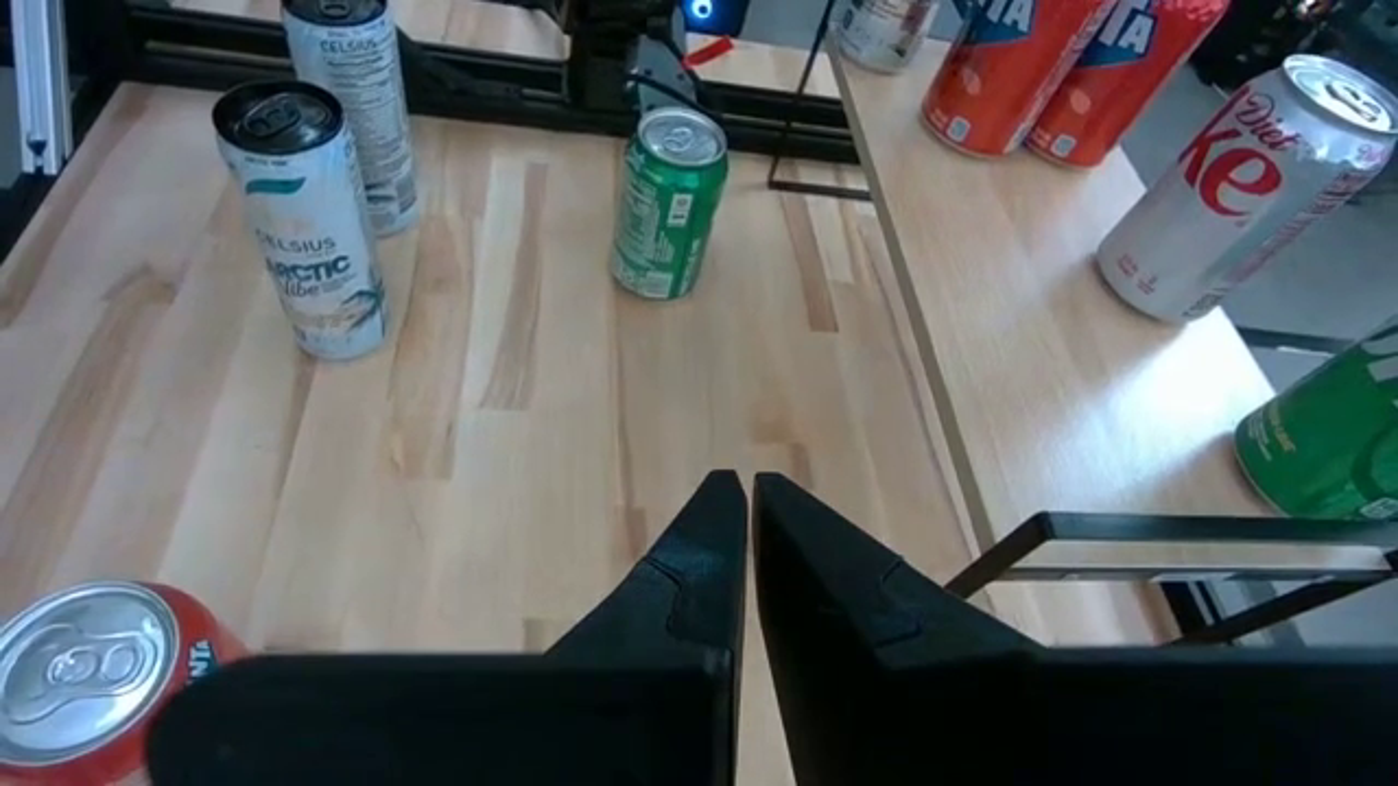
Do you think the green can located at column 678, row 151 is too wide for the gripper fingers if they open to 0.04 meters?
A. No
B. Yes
B
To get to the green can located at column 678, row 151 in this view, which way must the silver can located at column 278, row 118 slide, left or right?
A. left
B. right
B
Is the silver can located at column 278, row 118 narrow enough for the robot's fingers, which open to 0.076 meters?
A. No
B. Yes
B
